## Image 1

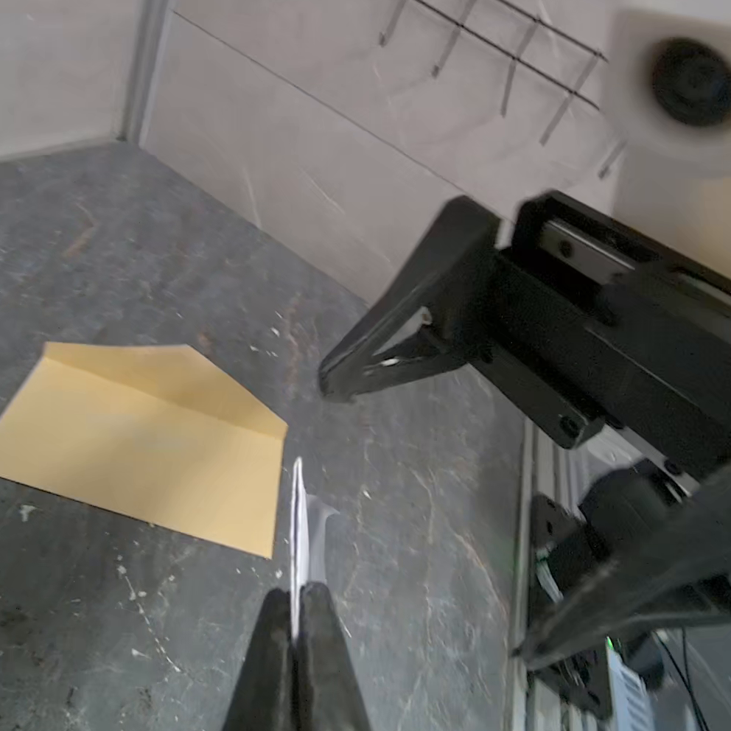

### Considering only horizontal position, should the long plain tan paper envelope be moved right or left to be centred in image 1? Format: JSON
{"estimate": "right"}

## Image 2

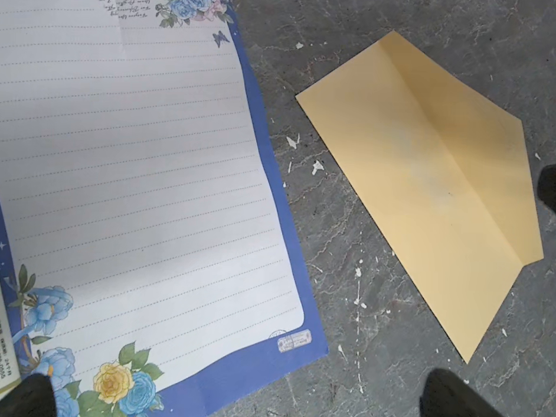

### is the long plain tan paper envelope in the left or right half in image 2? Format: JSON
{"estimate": "right"}

